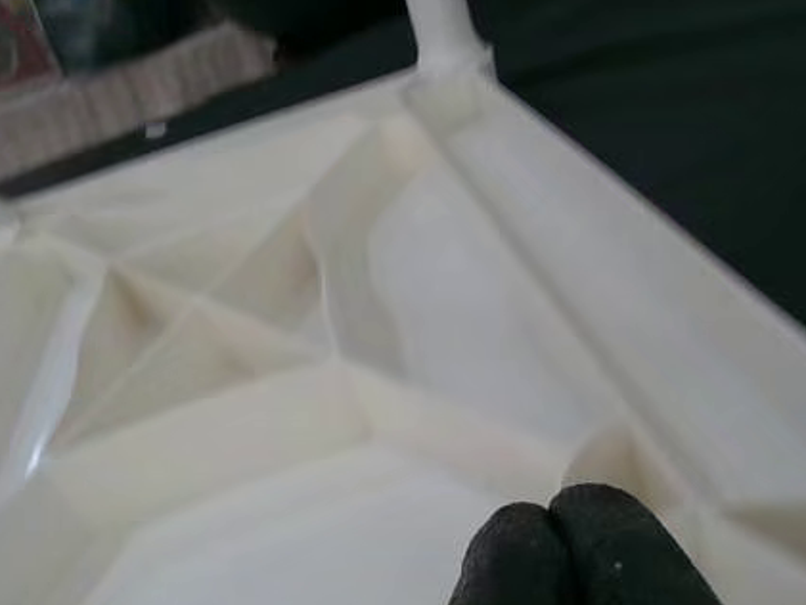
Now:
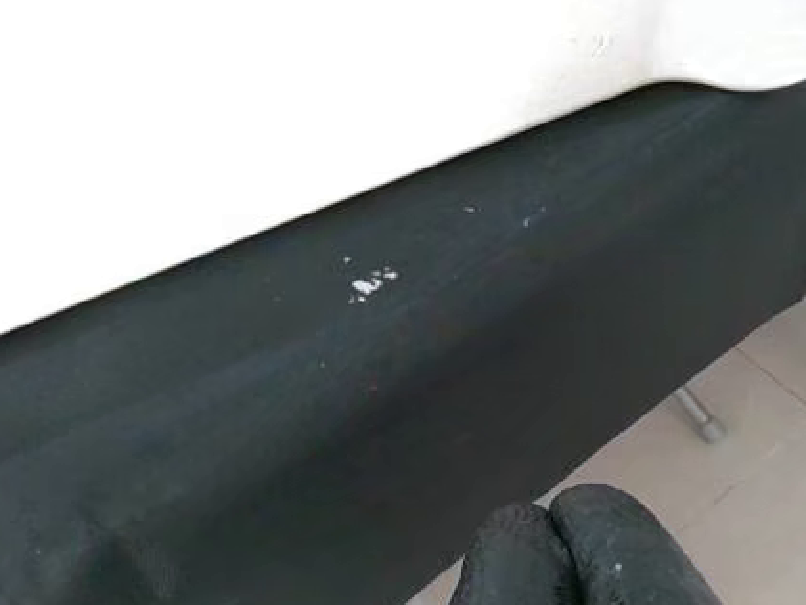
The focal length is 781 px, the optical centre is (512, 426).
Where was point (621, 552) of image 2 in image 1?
on the gripper
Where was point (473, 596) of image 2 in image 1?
on the gripper
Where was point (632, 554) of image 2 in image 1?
on the gripper
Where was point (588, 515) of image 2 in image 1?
on the gripper
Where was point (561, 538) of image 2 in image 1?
on the gripper
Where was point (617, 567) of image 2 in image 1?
on the gripper
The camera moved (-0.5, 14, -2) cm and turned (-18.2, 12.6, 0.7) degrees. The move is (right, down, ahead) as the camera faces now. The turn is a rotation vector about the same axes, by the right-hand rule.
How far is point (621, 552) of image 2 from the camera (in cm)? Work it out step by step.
In image 1: it moves with the camera, so can't triangulate
Depth by eye ≈ 7.9 cm
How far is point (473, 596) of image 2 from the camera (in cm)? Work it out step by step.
In image 1: it moves with the camera, so can't triangulate
Depth by eye ≈ 7.7 cm
